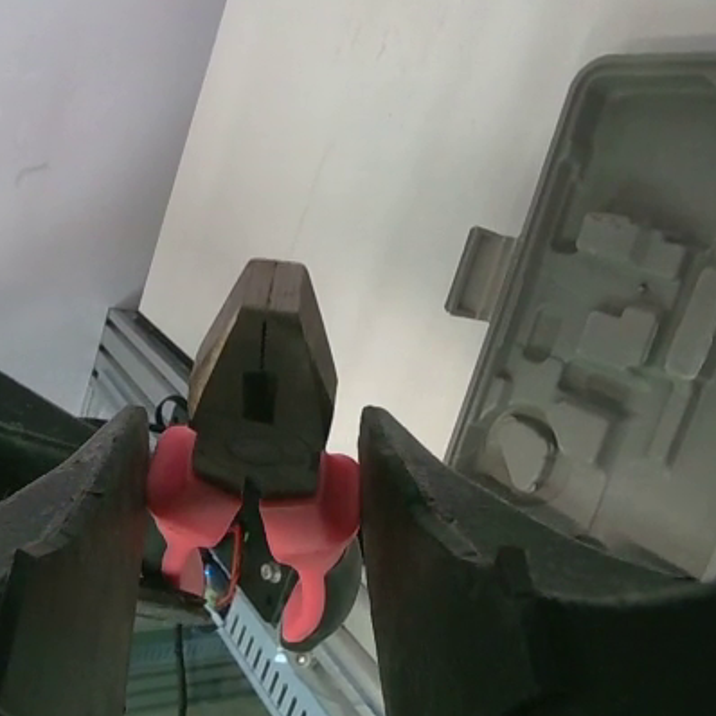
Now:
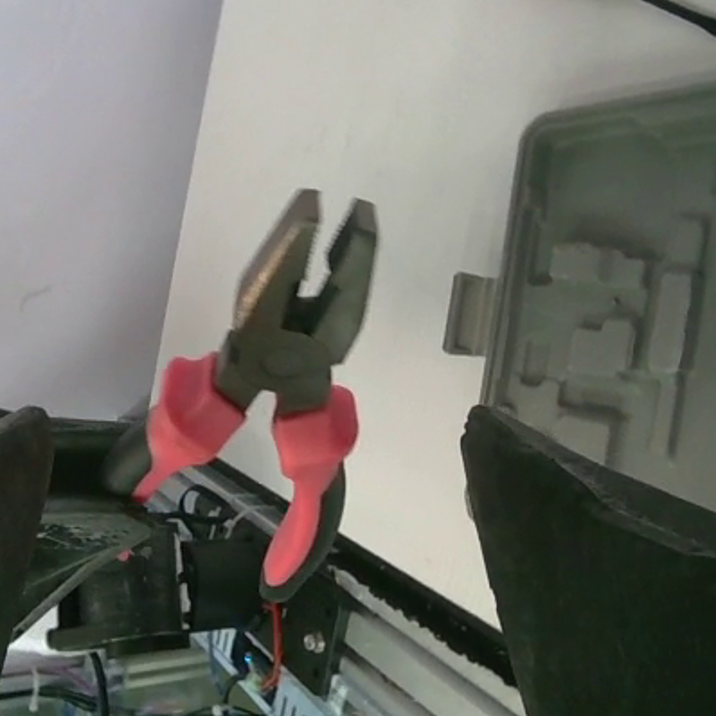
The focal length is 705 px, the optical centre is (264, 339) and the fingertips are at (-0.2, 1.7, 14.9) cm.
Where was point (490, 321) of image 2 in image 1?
[501, 285]
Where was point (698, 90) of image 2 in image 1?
out of view
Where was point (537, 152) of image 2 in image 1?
[588, 100]
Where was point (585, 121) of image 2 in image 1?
[652, 73]
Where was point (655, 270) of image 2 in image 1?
[695, 261]
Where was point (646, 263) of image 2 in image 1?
[687, 251]
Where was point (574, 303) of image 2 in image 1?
[598, 280]
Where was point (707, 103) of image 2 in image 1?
out of view
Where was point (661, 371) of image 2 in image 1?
[677, 375]
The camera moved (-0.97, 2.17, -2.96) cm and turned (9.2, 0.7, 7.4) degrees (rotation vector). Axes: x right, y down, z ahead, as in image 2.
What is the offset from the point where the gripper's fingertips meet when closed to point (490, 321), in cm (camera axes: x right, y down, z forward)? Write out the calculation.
Match in image 1: (501, 285)
Lens distortion: small
Corrected for the turn = (501, 285) rotated by (-9.2, -0.7, -7.4) degrees = (489, 369)
Shift in y = 369 - 321 = 48 px
Pixels from centre = 369 - 339 = 30 px
Depth = (focal length · move down - pixels from centre · move ahead) / shift = (705 · 2.17 - 30 · (-2.96)) / 48 = (1529.85 - (-88.8)) / 48 = 1618.65 / 48 = 33.7 cm
Right of the camera = (x - centre x) · depth / focal length = (490 - 264) · 33.7 / 705 = 10.8 cm
Down from the camera = (y - centre y) · depth / focal length = (321 - 339) · 33.7 / 705 = -0.9 cm
Offset = (right, down, depth) - fingertips = (10.8, -0.9, 33.7) - (-0.2, 1.7, 14.9) = (11.0, -2.6, 18.8) cm
Between the fingers? no
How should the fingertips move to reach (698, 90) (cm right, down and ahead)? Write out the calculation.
Match in image 1: out of view, so can't triangulate
Depth by eye ≈ 27.7 cm
Right of the camera ≈ 17.3 cm
Down from the camera ≈ -9.9 cm
Offset = (right, down, depth) - fingertips = (17.3, -9.9, 27.7) - (-0.2, 1.7, 14.9) = (17.5, -11.6, 12.8) cm
Between the fingers? no
